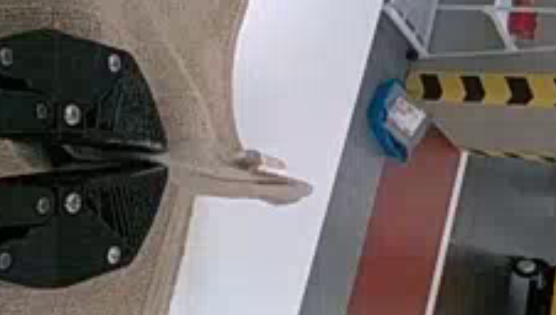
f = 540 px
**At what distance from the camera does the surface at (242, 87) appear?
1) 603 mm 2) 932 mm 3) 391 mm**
3

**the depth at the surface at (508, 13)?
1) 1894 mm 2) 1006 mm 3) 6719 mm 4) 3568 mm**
1

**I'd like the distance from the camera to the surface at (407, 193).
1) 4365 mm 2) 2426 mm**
2

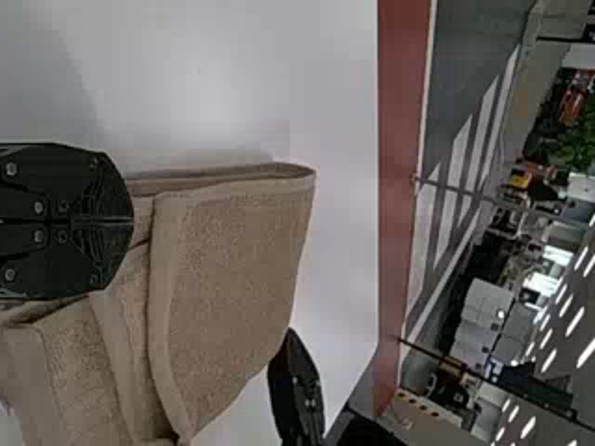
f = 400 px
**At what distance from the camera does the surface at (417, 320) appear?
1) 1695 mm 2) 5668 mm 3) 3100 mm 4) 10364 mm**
2

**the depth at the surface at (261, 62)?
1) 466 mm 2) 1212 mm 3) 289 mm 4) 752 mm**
3

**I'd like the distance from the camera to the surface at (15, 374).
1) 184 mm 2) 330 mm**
1

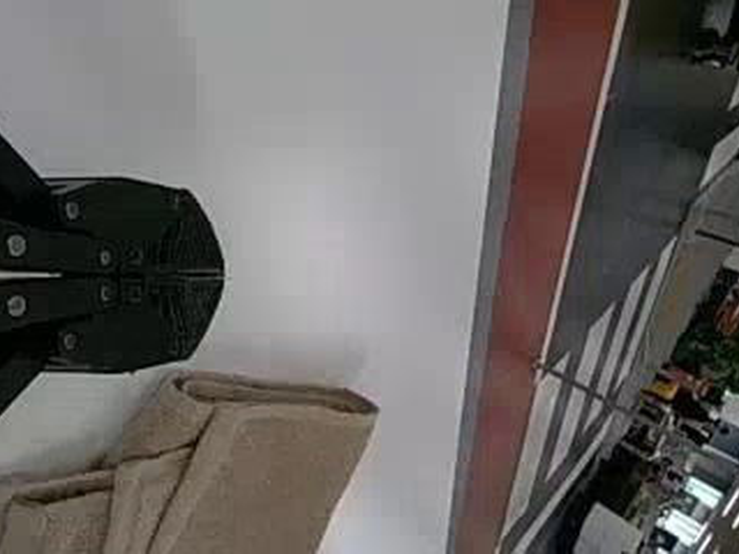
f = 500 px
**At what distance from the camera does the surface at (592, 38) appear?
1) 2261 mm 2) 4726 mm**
1

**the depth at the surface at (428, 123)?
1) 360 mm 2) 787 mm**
1

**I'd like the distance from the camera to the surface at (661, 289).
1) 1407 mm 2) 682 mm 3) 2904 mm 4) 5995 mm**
4

